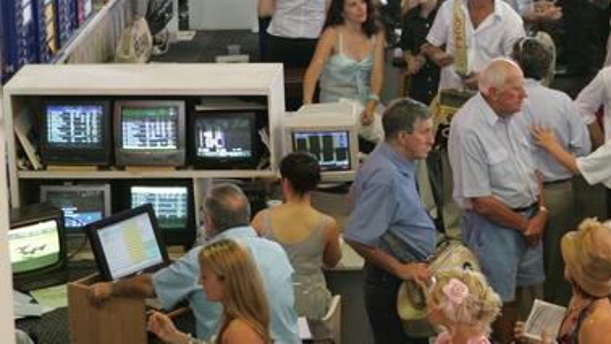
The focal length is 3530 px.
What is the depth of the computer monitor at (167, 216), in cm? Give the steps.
Edges: (128, 207), (195, 207)
True size ~ 25.6 cm
Size in the image = 195 - 128 = 67 px
Depth = focal length * true size / size in the image = 3530 * 25.6 / 67 = 1348.8 cm
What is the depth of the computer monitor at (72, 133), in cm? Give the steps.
Edges: (42, 133), (111, 133)
True size ~ 26.2 cm
Size in the image = 111 - 42 = 69 px
Depth = focal length * true size / size in the image = 3530 * 26.2 / 69 = 1340.4 cm
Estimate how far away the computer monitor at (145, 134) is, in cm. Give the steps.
Edges: (114, 134), (185, 134)
True size ~ 26.9 cm
Size in the image = 185 - 114 = 71 px
Depth = focal length * true size / size in the image = 3530 * 26.9 / 71 = 1337.4 cm
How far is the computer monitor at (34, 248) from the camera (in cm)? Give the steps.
Edges: (40, 206), (40, 287)
True size ~ 29.7 cm
Size in the image = 287 - 206 = 81 px
Depth = focal length * true size / size in the image = 3530 * 29.7 / 81 = 1294.3 cm
